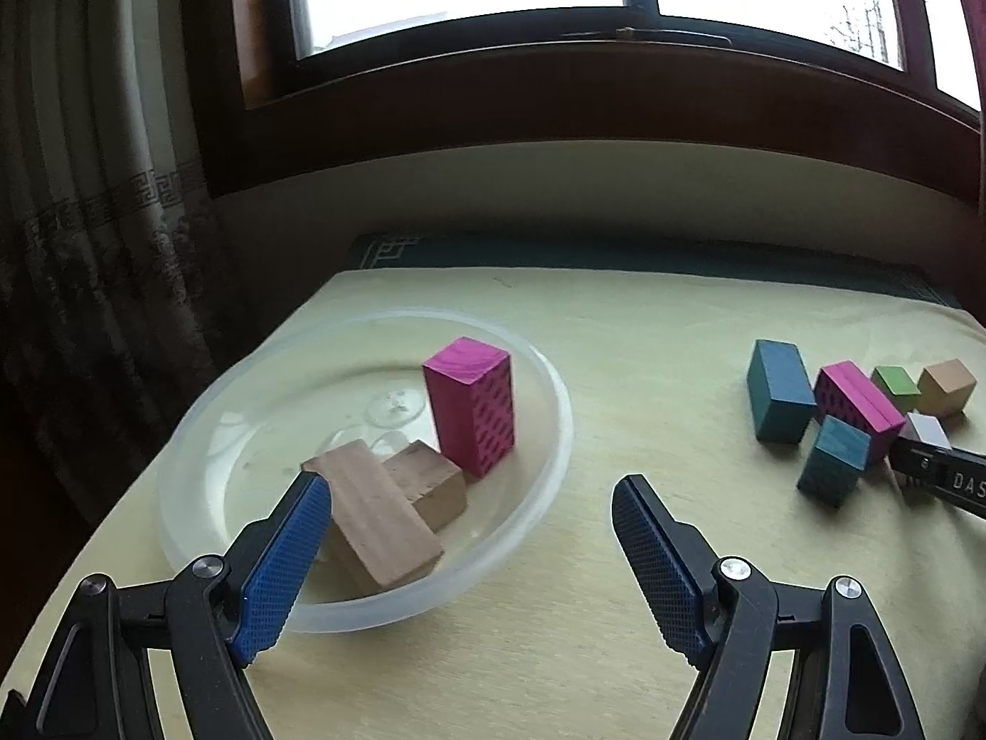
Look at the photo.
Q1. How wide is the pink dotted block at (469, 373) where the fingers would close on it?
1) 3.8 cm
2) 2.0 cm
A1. 1

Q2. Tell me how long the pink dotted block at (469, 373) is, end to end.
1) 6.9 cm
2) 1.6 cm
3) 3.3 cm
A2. 1

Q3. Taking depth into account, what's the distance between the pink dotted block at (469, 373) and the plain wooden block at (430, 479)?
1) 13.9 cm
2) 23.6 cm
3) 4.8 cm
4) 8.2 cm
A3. 3

